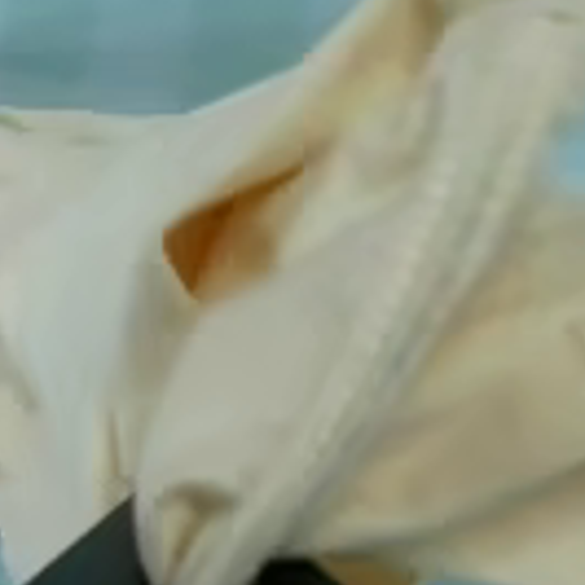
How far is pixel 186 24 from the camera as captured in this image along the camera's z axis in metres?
0.34

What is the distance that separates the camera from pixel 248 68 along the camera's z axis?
32.9cm

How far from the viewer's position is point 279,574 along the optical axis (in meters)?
0.15

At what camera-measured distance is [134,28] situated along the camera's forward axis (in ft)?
1.14

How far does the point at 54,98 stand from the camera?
36.0cm

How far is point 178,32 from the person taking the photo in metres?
0.34

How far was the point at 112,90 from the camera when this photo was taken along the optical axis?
0.35 m

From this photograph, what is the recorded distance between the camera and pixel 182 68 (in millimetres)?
339

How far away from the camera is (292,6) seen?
323 mm
